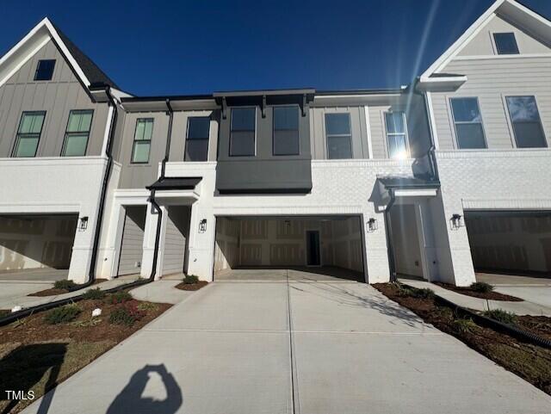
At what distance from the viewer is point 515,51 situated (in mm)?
9031

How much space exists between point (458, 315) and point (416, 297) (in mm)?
1438

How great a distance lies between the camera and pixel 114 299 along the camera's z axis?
18.4 feet

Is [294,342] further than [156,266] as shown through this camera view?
No

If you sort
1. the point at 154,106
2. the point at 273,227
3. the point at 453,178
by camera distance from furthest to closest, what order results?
the point at 273,227, the point at 154,106, the point at 453,178

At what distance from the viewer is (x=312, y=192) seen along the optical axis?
8898 millimetres

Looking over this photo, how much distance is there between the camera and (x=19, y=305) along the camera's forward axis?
5398 millimetres

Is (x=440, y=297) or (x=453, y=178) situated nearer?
(x=440, y=297)

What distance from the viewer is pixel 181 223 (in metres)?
10.7

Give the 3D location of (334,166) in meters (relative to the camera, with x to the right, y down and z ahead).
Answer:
(2.37, -1.63, 9.00)

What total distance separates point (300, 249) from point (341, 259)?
3.05 meters

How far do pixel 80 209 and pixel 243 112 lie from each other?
7.35 metres

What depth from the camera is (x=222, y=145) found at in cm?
921

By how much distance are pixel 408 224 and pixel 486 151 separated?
147 inches

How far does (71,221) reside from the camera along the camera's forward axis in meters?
13.8

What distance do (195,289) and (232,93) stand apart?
7577 mm

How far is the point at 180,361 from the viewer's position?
3.07 metres

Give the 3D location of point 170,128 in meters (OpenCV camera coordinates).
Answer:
(-4.63, -3.44, 9.81)

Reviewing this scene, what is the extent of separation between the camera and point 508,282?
25.8 ft

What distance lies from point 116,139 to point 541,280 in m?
17.5

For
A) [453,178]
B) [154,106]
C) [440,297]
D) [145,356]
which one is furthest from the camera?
[154,106]

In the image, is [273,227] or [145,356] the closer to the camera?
[145,356]

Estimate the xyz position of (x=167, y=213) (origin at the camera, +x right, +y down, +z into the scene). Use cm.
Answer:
(-452, 25, 936)
